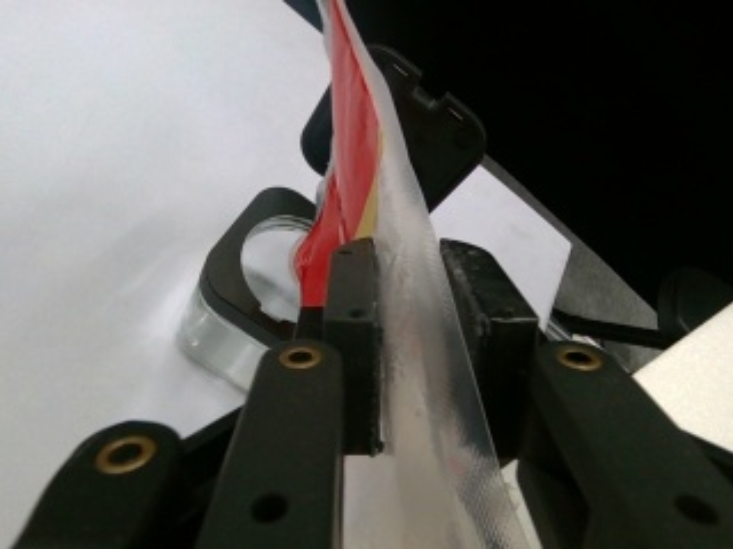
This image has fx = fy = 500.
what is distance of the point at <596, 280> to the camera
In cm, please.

Approximately 158.4 cm

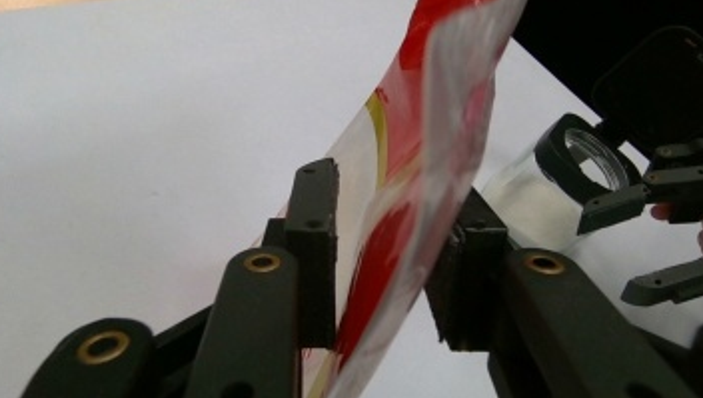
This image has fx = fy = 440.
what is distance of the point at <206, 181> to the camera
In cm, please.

Approximately 25.8 cm

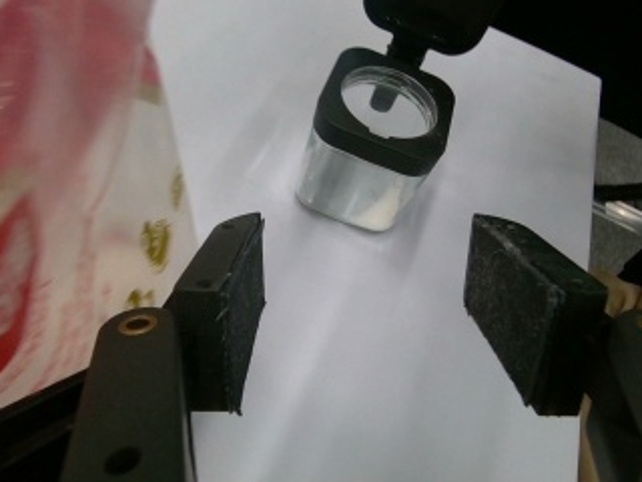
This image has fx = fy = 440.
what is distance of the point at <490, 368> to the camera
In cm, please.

Approximately 26.9 cm

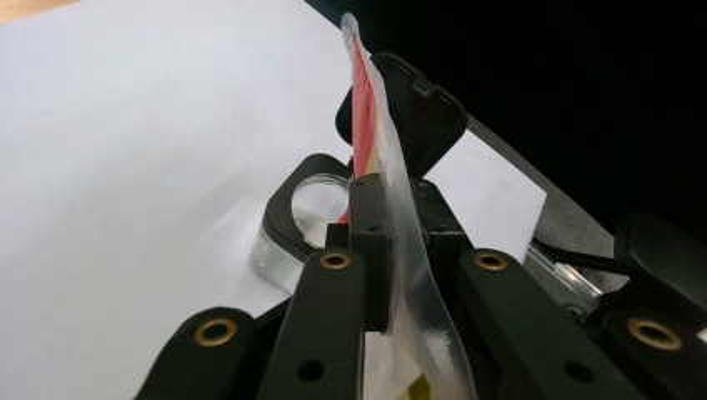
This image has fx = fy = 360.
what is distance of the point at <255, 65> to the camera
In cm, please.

Approximately 38.0 cm

